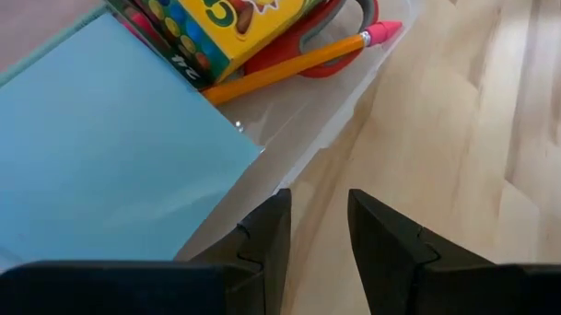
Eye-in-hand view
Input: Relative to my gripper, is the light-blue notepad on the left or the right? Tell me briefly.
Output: Pretty sure it's left.
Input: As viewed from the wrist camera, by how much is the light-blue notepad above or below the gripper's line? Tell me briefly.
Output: I'd say 0.7 inches up.
